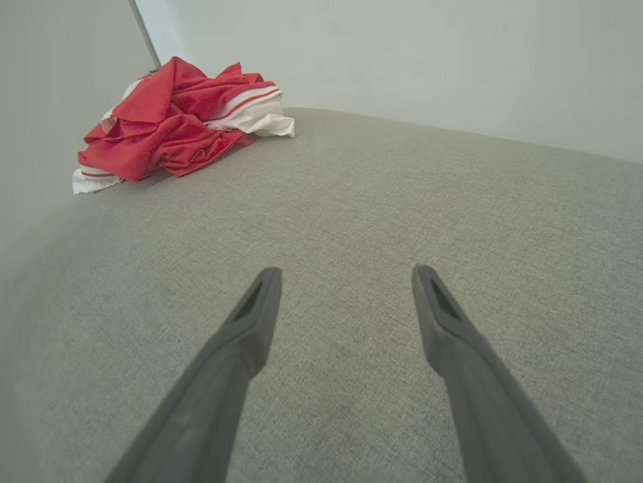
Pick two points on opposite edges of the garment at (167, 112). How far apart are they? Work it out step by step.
Physical size ≈ 12.8 cm
Edges: (153, 72), (190, 173)
Size in the image = √((190 − 153)² + (173 − 72)²) = 108 px
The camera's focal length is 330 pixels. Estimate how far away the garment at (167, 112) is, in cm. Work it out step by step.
Depth = focal length × physical size / size in the image = 330 × 12.8 / 108 = 39.1 cm
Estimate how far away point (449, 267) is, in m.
0.209
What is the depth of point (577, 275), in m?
0.190
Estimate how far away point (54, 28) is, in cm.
71.7
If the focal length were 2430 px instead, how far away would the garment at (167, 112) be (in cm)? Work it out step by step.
Depth = focal length × physical size / size in the image = 2430 × 12.8 / 108 = 288.0 cm
